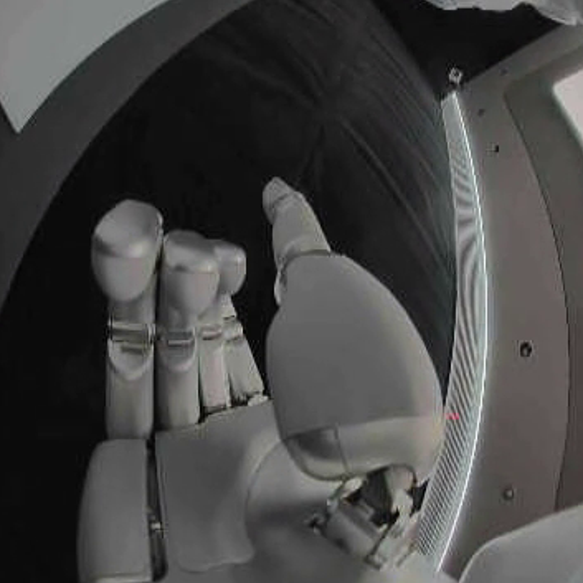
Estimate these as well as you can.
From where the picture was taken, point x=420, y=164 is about 4.1 ft away.
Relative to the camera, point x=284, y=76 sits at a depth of 2.4 ft.
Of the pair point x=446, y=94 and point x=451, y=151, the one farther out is point x=446, y=94.
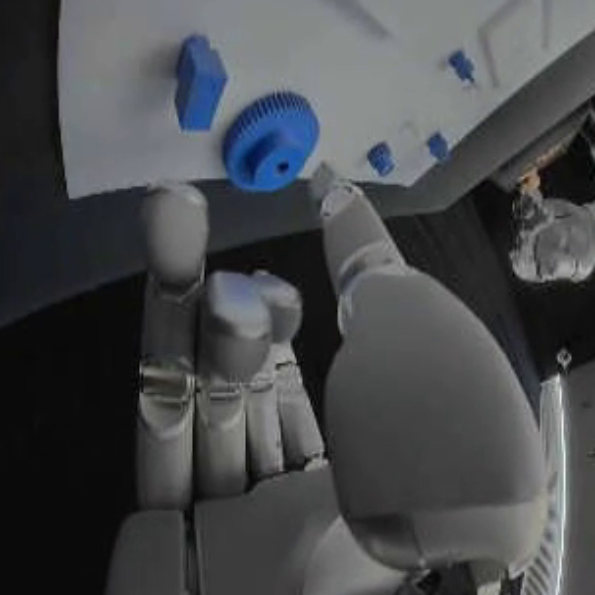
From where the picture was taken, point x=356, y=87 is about 0.5 ft away.
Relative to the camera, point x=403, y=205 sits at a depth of 1.5 ft.
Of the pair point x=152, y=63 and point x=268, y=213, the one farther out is point x=268, y=213.
